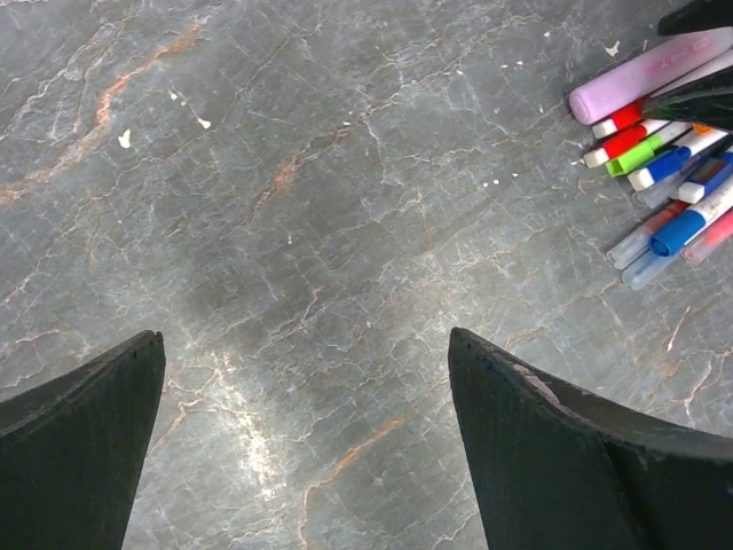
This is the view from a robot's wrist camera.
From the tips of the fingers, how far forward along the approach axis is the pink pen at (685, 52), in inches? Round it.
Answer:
Something like 9 inches.
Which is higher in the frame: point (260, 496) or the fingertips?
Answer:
In the frame, the fingertips appear higher than point (260, 496).
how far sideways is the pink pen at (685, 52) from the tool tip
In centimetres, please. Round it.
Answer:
24 centimetres to the right, more or less.
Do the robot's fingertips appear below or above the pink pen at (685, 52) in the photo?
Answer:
The robot's fingertips appear below the pink pen at (685, 52) in the photo.
